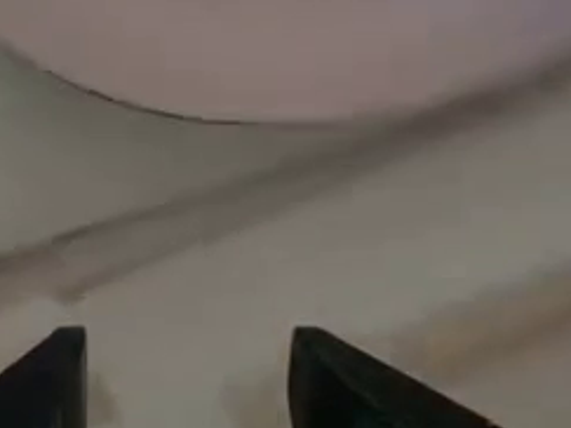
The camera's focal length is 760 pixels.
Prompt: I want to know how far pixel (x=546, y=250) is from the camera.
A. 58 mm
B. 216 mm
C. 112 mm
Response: B

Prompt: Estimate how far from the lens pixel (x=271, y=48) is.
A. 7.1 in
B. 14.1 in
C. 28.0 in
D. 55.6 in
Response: A

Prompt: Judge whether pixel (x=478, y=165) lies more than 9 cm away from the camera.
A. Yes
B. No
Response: A

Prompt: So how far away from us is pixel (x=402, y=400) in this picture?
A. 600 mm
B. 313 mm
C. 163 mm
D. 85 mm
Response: D

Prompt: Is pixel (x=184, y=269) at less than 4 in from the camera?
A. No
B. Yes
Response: A

